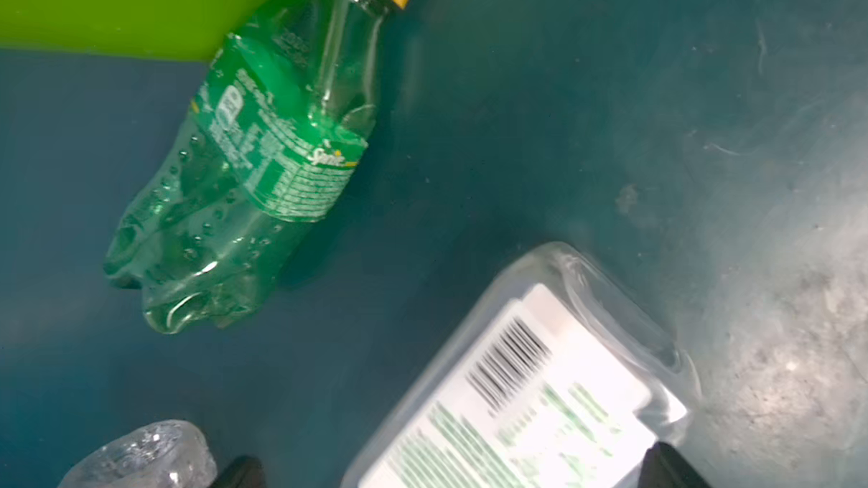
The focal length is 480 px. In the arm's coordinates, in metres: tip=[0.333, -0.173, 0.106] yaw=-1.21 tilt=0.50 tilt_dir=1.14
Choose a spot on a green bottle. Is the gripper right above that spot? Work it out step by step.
Green bottle: pixel (254, 173)
Going straight down, the gripper lands at: (500, 352)
Error right in the image ~ -0.080 m
Error up in the image ~ 0.047 m
Image right, in the arm's axes = (cos(yaw), sin(yaw)) = (cos(-1.21), sin(-1.21)) = (0.353, -0.936)
Image up, in the arm's axes = (-sin(yaw), cos(yaw)) = (0.936, 0.353)
Move = error right * image right + error up * image up = -0.080 * (0.353, -0.936) + 0.047 * (0.936, 0.353) = (0.016, 0.091) m
New position = tip + move = (0.333, -0.173) + (0.016, 0.091) = (0.349, -0.082) m
Distance to move = sqrt(0.016**2 + 0.091**2) = 0.092 m
Lined up (within 0.02 m)? 0.092 >= 0.02, so no
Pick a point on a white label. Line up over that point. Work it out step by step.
White label: pixel (527, 435)
Going straight down, the gripper lands at: (500, 352)
Error right in the image ~ 0.009 m
Error up in the image ~ -0.022 m
Image right, in the arm's axes = (cos(yaw), sin(yaw)) = (cos(-1.21), sin(-1.21)) = (0.353, -0.936)
Image up, in the arm's axes = (-sin(yaw), cos(yaw)) = (0.936, 0.353)
Move = error right * image right + error up * image up = 0.009 * (0.353, -0.936) + (-0.022) * (0.936, 0.353) = (-0.017, -0.016) m
New position = tip + move = (0.333, -0.173) + (-0.017, -0.016) = (0.316, -0.189) m
Distance to move = sqrt((-0.017)**2 + (-0.016)**2) = 0.023 m
Lined up already (within 0.02 m)? 0.023 >= 0.02, so no
